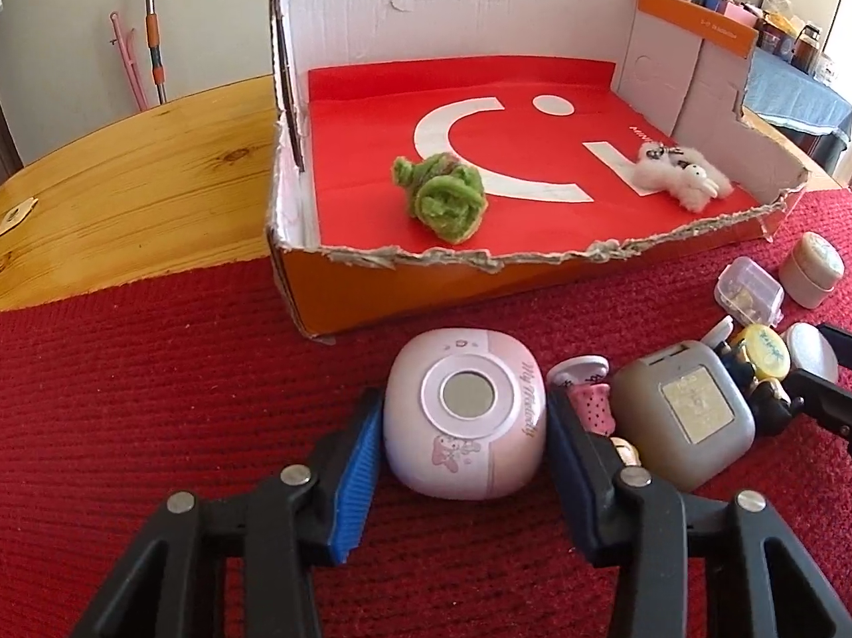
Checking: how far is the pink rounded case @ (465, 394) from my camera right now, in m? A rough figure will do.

Roughly 0.10 metres from the viewpoint.

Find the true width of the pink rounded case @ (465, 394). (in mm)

Somewhere near 42 millimetres.

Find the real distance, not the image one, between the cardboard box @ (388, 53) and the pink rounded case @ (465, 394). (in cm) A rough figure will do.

Roughly 25 centimetres.

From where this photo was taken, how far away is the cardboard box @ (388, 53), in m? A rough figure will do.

Maybe 0.25 metres.

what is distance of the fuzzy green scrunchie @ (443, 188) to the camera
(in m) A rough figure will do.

It's roughly 0.15 metres from the lens.

